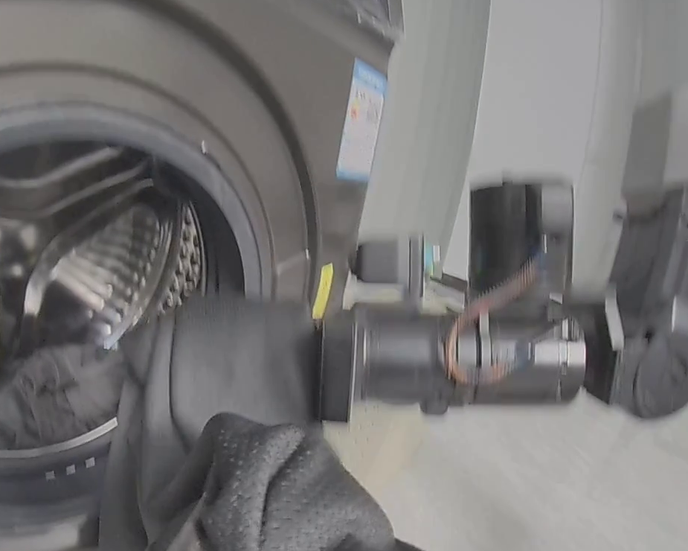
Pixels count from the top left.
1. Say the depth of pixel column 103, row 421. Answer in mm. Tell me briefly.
Approximately 336 mm.
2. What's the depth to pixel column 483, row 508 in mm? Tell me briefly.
776 mm or so.
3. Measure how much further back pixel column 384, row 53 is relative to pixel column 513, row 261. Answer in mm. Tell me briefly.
Just about 169 mm.
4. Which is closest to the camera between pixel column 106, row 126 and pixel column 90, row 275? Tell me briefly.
Should be pixel column 106, row 126.
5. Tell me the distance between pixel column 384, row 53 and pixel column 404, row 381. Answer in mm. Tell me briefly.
Roughly 326 mm.
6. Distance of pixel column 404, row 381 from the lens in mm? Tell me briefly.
I'd say 187 mm.
